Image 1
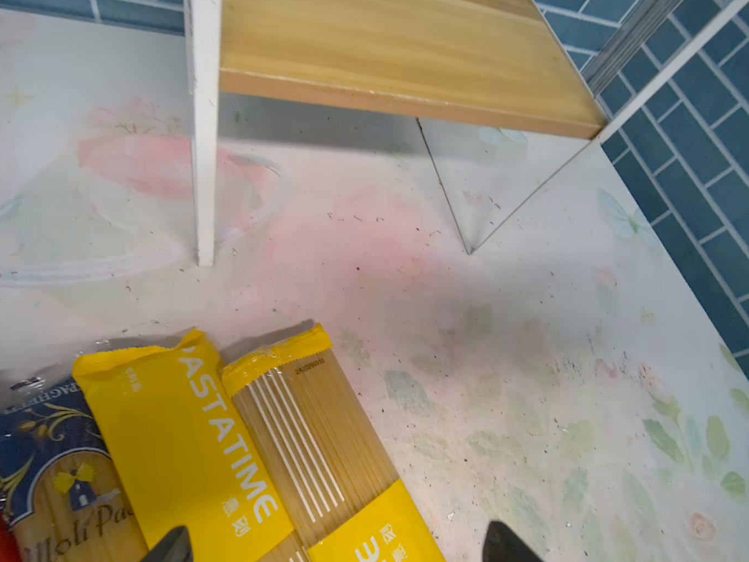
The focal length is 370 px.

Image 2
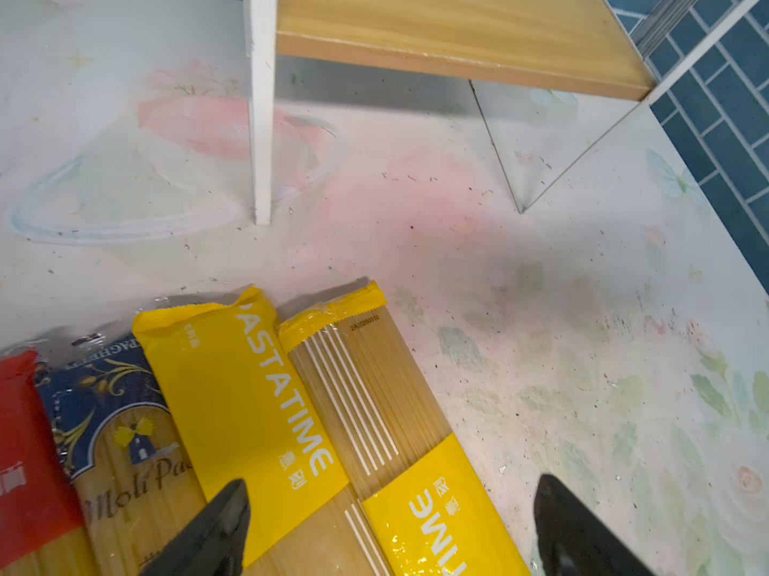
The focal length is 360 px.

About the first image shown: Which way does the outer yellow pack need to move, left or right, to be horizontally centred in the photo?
right

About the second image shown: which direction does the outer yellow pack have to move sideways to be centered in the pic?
right

